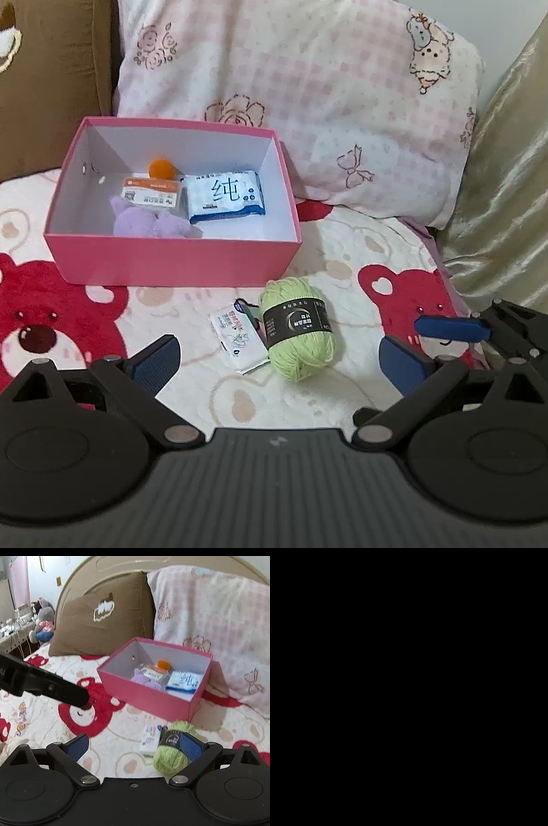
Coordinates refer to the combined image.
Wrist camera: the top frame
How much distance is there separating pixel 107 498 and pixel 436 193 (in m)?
0.63

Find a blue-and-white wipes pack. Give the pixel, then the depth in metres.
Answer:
(226, 196), 0.476 metres

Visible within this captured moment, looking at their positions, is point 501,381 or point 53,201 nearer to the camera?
point 501,381

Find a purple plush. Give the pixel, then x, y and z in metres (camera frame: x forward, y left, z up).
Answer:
(151,222), at (0.395, 0.155, 0.064)

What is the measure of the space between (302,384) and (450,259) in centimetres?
70.7

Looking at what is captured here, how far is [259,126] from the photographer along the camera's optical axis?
0.47m

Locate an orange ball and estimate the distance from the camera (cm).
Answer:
(160,166), 44.4 cm

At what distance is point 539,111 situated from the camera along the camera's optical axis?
537mm

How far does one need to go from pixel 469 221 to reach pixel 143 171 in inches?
33.01

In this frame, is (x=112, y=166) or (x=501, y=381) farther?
(x=112, y=166)

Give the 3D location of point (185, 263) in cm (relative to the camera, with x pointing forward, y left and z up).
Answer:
(35.9, 9.8, 1.2)

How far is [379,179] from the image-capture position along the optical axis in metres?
0.52

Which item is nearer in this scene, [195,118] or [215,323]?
[215,323]

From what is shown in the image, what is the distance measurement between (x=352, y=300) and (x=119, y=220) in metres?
0.34

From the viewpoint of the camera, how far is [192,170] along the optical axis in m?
0.49

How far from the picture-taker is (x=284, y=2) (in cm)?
33.8

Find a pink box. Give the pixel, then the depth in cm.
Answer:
(170,258), 34.6 cm

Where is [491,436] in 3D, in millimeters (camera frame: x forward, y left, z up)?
(51, -44, -34)

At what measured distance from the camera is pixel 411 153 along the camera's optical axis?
50.4cm

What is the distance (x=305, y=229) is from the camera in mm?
513

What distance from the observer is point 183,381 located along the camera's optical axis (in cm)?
35.0

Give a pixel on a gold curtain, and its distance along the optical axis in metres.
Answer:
(537, 165), 0.591 metres

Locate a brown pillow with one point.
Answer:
(8,77)
